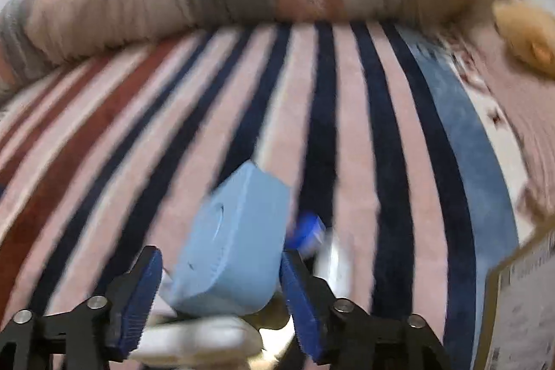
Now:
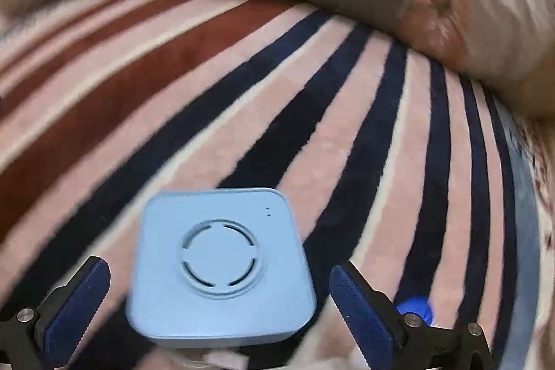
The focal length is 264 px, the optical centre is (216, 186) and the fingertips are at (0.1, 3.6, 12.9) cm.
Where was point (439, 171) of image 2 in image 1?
[319, 111]
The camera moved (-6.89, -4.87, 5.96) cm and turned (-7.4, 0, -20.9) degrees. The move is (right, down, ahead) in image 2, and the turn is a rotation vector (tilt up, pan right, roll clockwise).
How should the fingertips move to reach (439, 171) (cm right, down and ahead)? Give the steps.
Match in image 1: (319, 111)
Lens distortion: too large to triangulate
Estimated depth ~ 17.6 cm
Right of the camera ~ 20.2 cm
Down from the camera ~ -1.4 cm
From the fingertips = (right, down, depth) - fingertips = (20.2, -1.4, 17.6) - (0.1, 3.6, 12.9) = (20.1, -5.0, 4.7) cm
Between the fingers? no
